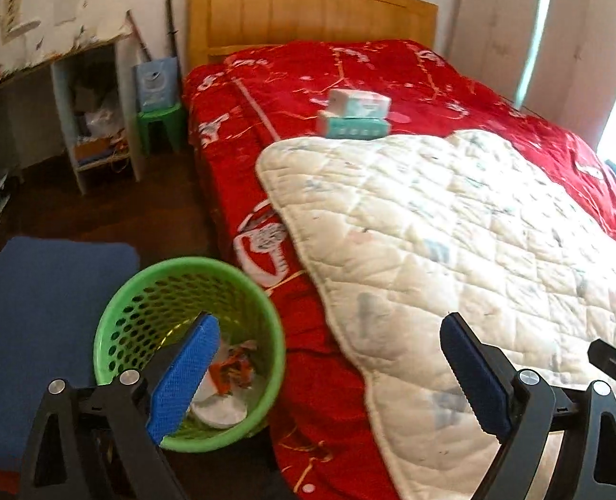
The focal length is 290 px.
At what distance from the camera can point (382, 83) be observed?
1.181 meters

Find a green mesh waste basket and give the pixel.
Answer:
[137, 299]

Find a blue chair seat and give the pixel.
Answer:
[32,308]

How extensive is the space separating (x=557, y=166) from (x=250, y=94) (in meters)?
1.113

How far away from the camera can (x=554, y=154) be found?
2.790ft

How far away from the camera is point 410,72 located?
135.8cm

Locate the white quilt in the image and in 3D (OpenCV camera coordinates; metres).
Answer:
[471,237], at (0.242, -0.017, 0.389)

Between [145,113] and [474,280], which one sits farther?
[145,113]

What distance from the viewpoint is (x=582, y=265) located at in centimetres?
34.8

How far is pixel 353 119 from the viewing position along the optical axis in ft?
1.985

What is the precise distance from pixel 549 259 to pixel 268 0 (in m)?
1.778

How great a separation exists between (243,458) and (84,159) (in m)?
1.498

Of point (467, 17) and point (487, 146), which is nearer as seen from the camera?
point (487, 146)

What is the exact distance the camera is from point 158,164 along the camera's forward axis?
4.783ft

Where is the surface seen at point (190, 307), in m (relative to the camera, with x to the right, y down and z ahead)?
(-0.204, 0.100, 0.475)

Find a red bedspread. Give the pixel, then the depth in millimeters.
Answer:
[375,69], 1318 millimeters

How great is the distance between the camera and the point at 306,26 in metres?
1.389

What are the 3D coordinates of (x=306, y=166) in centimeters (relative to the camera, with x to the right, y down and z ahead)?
(-0.3, -14.3, 49.0)

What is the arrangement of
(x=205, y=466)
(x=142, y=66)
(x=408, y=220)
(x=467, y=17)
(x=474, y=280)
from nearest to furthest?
1. (x=474, y=280)
2. (x=408, y=220)
3. (x=205, y=466)
4. (x=142, y=66)
5. (x=467, y=17)

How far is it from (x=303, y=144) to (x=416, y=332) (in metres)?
0.423

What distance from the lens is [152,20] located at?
1.116 metres
